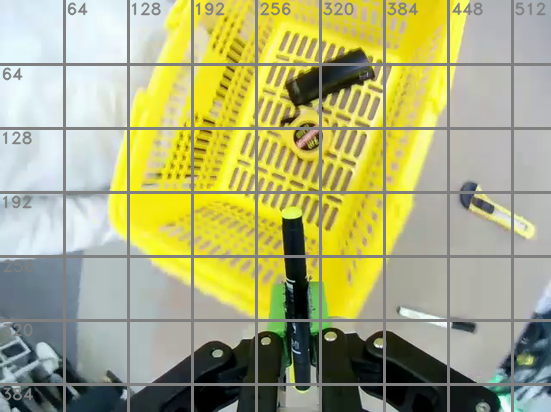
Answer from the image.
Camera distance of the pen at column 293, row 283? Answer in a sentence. The camera sees the pen at column 293, row 283 at a depth of 139 millimeters.
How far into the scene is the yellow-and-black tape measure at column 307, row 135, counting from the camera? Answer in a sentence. Looking through the camera, the yellow-and-black tape measure at column 307, row 135 is about 395 millimeters away.
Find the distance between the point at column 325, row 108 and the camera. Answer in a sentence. From the viewpoint of this photo, the point at column 325, row 108 is 405 millimeters away.
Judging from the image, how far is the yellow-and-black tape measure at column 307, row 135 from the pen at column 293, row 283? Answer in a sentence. distance from the yellow-and-black tape measure at column 307, row 135 to the pen at column 293, row 283 is roughly 288 millimeters
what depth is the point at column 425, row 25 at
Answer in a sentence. The camera depth at the point at column 425, row 25 is 264 millimeters.
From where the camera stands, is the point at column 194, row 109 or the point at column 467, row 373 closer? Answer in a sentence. Of the point at column 194, row 109 and the point at column 467, row 373, the camera is closer to the point at column 194, row 109.
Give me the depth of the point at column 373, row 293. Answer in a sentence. The point at column 373, row 293 appears at a camera distance of 426 millimeters.
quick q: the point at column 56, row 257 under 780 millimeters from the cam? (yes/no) No
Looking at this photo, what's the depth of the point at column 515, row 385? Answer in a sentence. The z-distance from the camera to the point at column 515, row 385 is 479 millimeters.
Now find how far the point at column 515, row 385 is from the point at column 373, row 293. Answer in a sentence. From the point at column 373, row 293 to the point at column 515, row 385 it is 512 millimeters.
